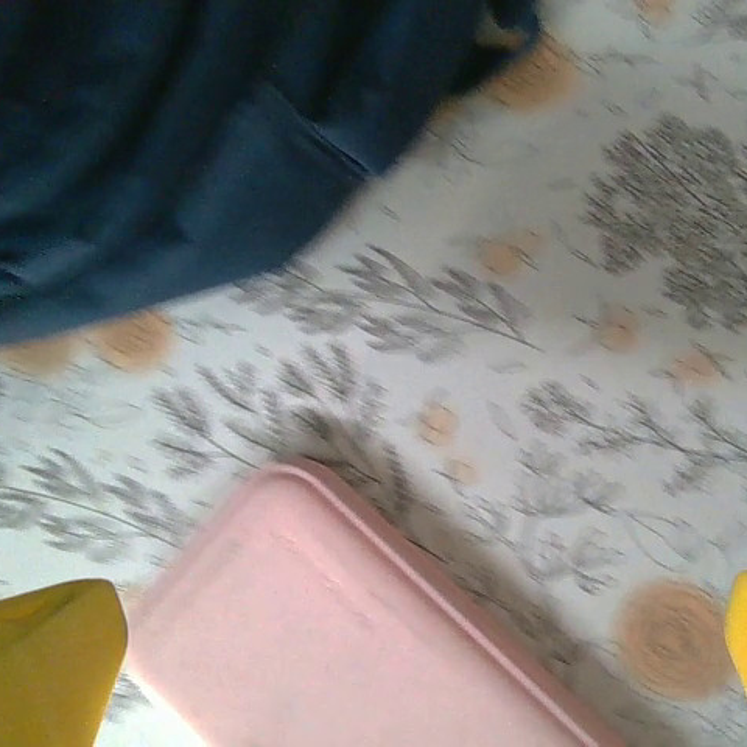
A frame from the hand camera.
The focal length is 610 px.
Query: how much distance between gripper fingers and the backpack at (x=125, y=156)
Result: About 137 millimetres.
